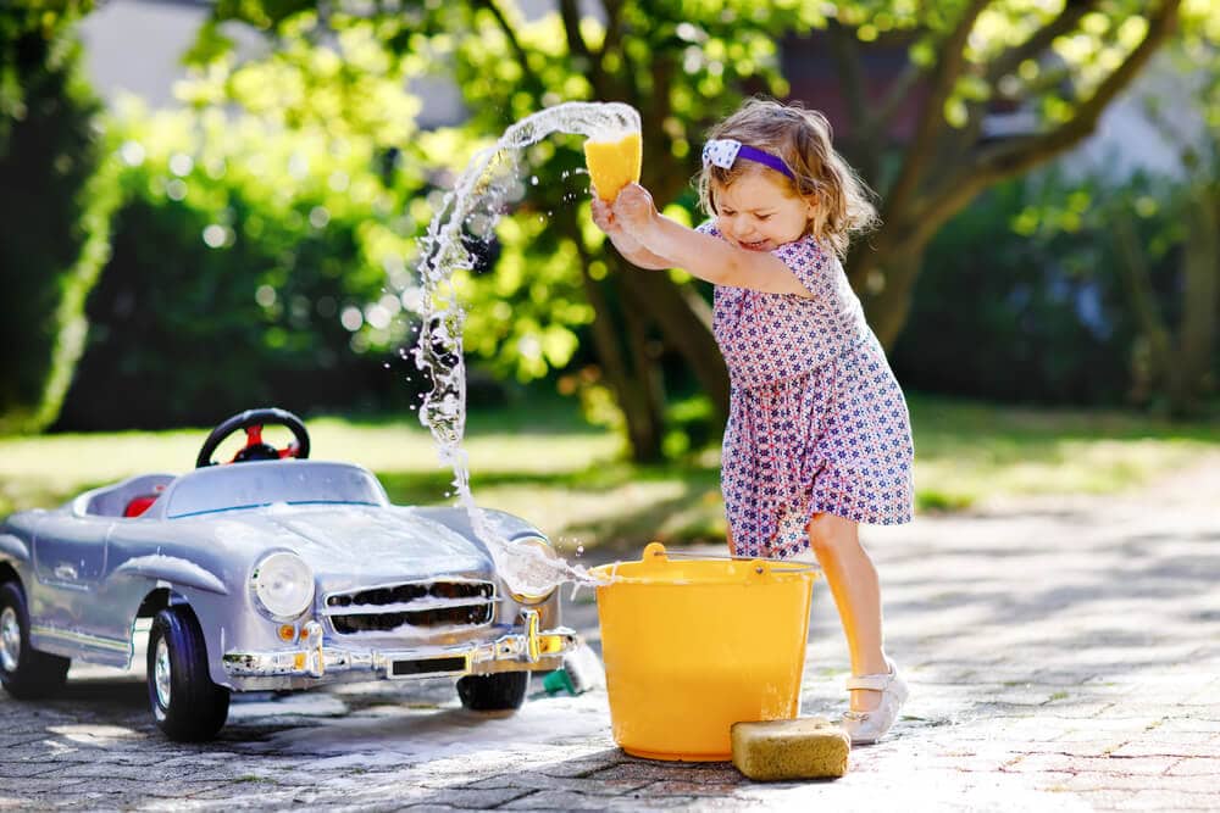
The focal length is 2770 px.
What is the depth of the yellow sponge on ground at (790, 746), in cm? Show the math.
Edge pixels: (731, 753), (850, 747)
True span ≈ 25.8 cm
Span in pixels = √((850 − 731)² + (753 − 747)²) = 119 px
Depth = focal length × true span / span in pixels = 2770 × 25.8 / 119 = 600.6 cm
